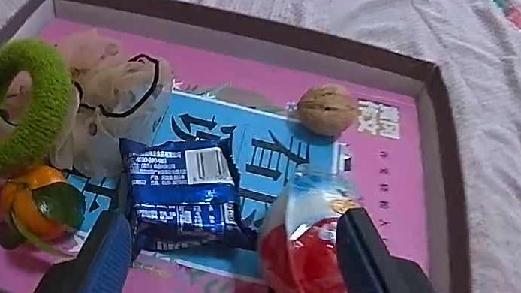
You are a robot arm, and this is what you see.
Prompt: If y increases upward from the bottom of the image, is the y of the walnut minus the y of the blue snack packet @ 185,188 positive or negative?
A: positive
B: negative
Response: A

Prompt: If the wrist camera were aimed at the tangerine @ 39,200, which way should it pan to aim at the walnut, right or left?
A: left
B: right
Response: B

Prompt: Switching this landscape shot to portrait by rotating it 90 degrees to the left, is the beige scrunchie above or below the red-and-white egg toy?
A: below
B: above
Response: A

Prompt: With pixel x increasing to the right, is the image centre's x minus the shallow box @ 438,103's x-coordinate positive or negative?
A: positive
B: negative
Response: B

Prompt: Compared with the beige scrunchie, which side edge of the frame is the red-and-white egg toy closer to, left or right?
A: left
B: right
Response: B

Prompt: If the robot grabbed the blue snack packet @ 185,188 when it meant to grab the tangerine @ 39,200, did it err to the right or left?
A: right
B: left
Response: A

